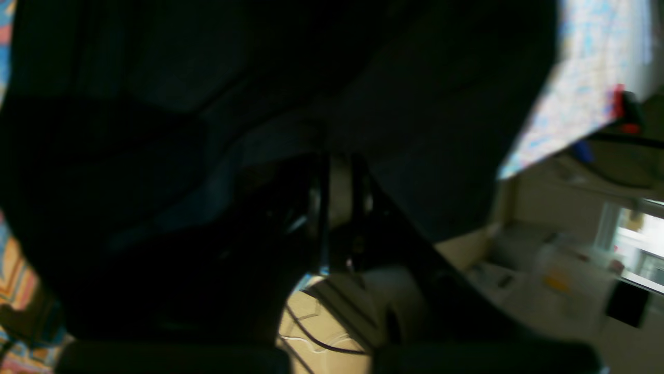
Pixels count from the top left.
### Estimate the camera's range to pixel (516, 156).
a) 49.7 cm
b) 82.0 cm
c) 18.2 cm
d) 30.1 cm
d)

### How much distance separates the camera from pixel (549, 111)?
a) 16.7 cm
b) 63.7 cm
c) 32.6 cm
c)

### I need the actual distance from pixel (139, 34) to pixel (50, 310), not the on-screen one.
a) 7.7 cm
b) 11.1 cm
b)

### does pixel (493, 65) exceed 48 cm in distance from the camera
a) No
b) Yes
a)

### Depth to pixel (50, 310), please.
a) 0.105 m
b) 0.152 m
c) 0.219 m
a)

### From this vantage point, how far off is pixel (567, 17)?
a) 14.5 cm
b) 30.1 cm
b)

